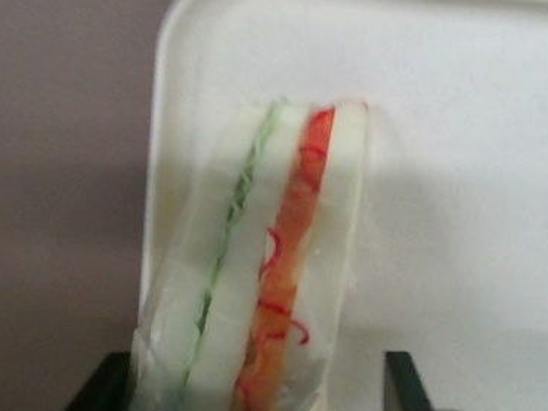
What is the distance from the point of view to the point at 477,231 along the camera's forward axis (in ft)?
0.65

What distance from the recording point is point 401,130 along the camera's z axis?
198mm

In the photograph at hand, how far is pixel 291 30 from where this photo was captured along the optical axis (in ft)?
0.66

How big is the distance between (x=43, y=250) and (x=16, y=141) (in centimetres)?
4.6

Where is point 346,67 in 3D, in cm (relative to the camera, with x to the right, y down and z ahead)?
(2.6, -4.9, 19.9)

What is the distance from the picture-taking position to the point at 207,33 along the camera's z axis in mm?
209

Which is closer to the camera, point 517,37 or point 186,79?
point 517,37

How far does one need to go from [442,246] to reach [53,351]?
0.17 m

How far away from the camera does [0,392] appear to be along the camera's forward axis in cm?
26.7

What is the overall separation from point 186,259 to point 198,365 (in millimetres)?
32

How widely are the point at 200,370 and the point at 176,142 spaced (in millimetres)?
97

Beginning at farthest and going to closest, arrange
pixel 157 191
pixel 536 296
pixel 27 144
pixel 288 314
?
pixel 27 144 > pixel 157 191 > pixel 536 296 > pixel 288 314

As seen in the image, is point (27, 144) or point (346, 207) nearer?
point (346, 207)

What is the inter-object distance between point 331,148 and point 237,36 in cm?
5.6

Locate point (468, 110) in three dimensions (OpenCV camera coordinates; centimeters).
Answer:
(6.7, -3.3, 19.0)

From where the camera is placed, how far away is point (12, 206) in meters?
0.25

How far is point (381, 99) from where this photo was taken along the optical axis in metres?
0.20

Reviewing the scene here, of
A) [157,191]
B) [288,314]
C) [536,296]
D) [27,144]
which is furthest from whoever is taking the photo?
[27,144]

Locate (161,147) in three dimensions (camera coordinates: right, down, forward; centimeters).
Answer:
(-4.2, -2.2, 21.8)

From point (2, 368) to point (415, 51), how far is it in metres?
0.22

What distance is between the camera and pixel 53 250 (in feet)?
0.81

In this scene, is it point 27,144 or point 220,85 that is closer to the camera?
point 220,85

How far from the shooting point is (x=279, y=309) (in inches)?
6.41
